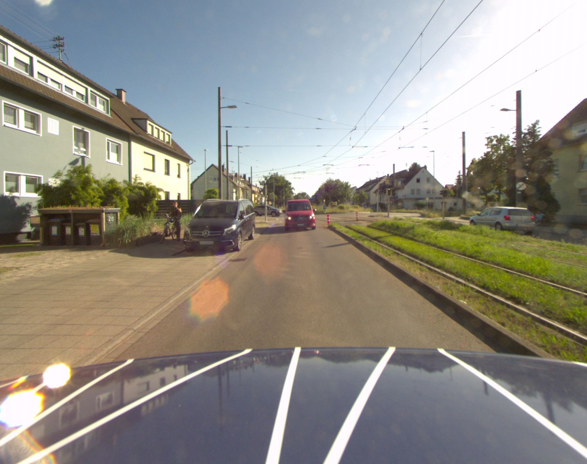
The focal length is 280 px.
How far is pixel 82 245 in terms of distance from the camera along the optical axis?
1092 centimetres

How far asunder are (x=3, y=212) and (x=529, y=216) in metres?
23.4

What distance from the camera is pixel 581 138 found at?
2152 centimetres

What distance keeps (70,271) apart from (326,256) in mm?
7025

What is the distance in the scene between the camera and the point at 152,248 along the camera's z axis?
11.1 meters

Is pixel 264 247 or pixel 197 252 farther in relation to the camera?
pixel 264 247

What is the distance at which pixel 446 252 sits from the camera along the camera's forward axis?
29.1ft

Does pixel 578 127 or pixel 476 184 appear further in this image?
pixel 476 184

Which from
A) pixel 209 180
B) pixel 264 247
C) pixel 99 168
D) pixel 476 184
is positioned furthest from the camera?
pixel 209 180

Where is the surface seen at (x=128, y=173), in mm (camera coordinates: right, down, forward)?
(-11638, -4228, 19657)

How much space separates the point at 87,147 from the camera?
15774mm

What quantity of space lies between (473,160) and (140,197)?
200 ft

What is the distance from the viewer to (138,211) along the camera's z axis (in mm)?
17943

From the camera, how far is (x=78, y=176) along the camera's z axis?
1241cm

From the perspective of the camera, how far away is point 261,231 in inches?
704

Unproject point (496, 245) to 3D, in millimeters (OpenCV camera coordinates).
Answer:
(7363, 464, 10046)

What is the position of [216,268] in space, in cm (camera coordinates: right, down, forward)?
(-212, 99, 786)

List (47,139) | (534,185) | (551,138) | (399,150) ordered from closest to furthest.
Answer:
1. (47,139)
2. (399,150)
3. (534,185)
4. (551,138)

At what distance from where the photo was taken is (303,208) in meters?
18.6

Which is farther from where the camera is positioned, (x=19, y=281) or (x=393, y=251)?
(x=393, y=251)

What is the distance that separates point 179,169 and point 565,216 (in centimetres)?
3549

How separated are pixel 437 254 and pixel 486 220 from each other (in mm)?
9933

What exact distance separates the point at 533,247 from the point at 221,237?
11.1 meters
